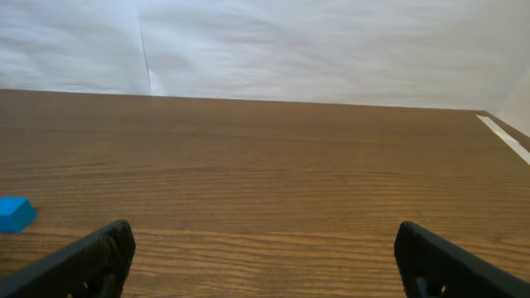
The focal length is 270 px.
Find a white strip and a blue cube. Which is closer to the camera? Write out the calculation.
White strip: at (510, 141), depth ≈ 54.4 cm
Blue cube: at (17, 211), depth ≈ 28.9 cm
Compare the depths: 28.9 < 54.4
Closer to the camera: blue cube
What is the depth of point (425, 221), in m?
0.345
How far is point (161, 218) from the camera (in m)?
0.325
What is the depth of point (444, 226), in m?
0.341
